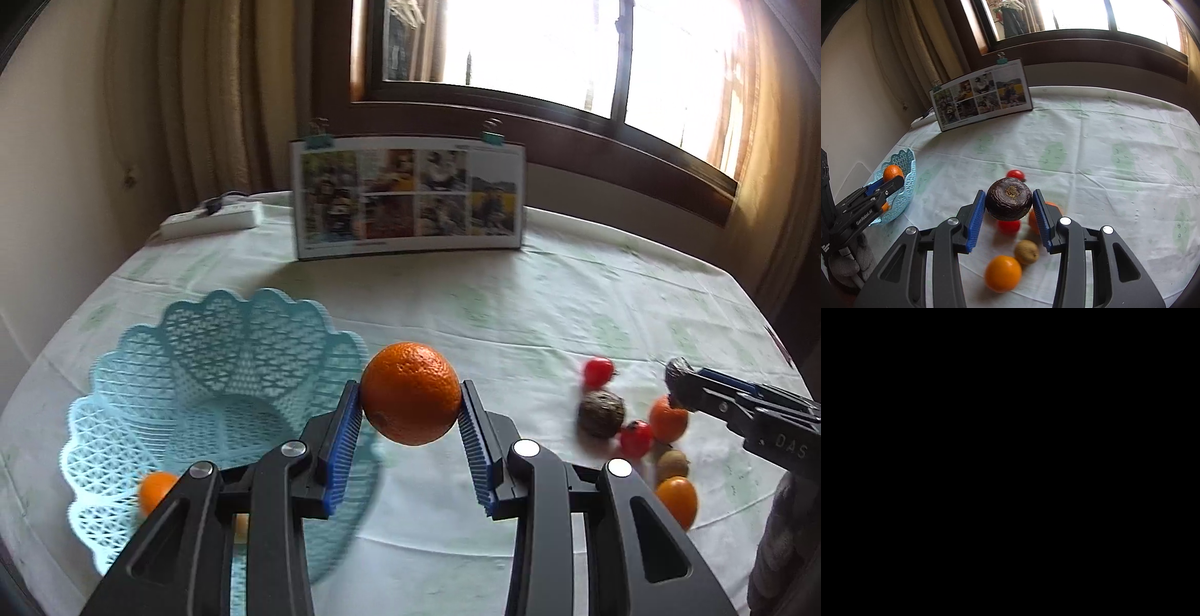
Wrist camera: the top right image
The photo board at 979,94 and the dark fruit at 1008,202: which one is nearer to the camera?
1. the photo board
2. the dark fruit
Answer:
2
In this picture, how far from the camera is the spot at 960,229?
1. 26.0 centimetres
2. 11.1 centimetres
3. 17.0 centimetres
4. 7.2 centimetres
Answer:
4
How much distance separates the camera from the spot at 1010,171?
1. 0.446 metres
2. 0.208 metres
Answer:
2
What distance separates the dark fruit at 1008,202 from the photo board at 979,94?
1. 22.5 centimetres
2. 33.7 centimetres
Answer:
2
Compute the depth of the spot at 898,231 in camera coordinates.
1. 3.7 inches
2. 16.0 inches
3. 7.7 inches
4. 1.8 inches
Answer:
3
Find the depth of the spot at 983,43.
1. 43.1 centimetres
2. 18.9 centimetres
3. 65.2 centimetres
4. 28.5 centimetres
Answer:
3
